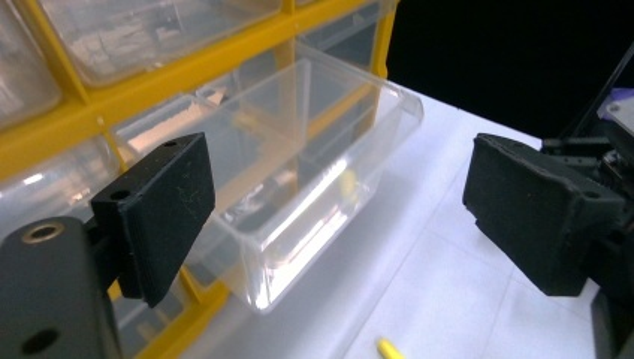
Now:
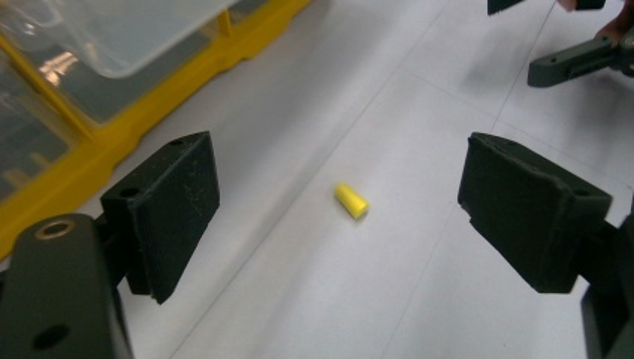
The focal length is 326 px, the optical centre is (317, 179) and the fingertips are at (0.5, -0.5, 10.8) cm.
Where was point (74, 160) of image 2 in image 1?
[186, 318]
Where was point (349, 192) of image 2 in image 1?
[390, 348]
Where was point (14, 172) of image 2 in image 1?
[144, 326]
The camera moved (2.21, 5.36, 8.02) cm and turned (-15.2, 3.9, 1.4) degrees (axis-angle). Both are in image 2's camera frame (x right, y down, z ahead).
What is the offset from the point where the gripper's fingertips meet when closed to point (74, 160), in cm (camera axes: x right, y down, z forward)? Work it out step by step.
In image 1: (186, 318)
Lens distortion: small
Without the rotation = (186, 318) rotated by (15.2, -3.9, -1.4) degrees = (173, 230)
Shift in x = 173 − 74 = 99 px
Pixels from centre = 173 − 317 = -144 px
Depth = (focal length × move right − pixels from centre × move ahead) ÷ shift = (326 × 2.21 − (-144) × 8.02) ÷ 99 = (720.46 − (-1154.88)) ÷ 99 = 1875.34 ÷ 99 = 18.9 cm
Right of the camera ≈ -14.3 cm
Down from the camera ≈ -1.1 cm
Offset = (right, down, depth) − fingertips = (-14.3, -1.1, 18.9) − (0.5, -0.5, 10.8) = (-14.8, -0.6, 8.1) cm
Between the fingers? no
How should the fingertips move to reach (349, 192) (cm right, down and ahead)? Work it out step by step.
In image 1: (390, 348)
Lens distortion: small
Without the rotation = (390, 348) rotated by (15.2, -3.9, -1.4) degrees = (364, 247)
Shift in y = 247 − 192 = 55 px
Pixels from centre = 247 − 179 = 68 px
Depth = (focal length × move down − pixels from centre × move ahead) ÷ shift = (326 × 5.36 − 68 × 8.02) ÷ 55 = (1747.36 − 545.36) ÷ 55 = 1202 ÷ 55 = 21.9 cm
Right of the camera = (x − centre x) × depth ÷ focal length = (349 − 317) × 21.9 ÷ 326 = 2.1 cm
Down from the camera = (y − centre y) × depth ÷ focal length = (192 − 179) × 21.9 ÷ 326 = 0.9 cm
Offset = (right, down, depth) − fingertips = (2.1, 0.9, 21.9) − (0.5, -0.5, 10.8) = (1.6, 1.4, 11.1) cm
Between the fingers? no
